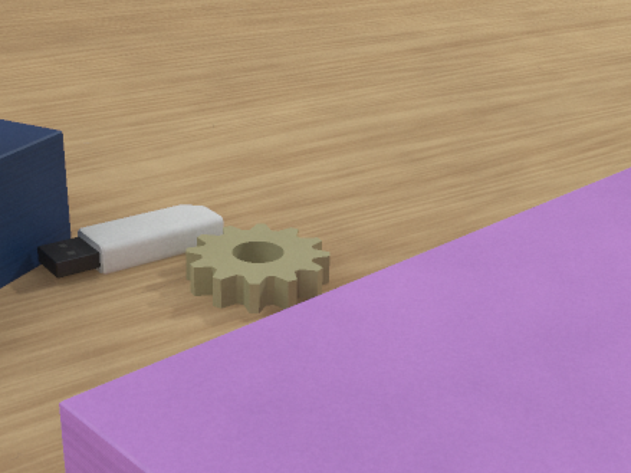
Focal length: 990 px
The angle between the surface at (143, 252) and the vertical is 0°.
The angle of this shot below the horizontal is 24°.
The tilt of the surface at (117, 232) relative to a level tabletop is 0°.
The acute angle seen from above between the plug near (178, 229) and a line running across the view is 37°.
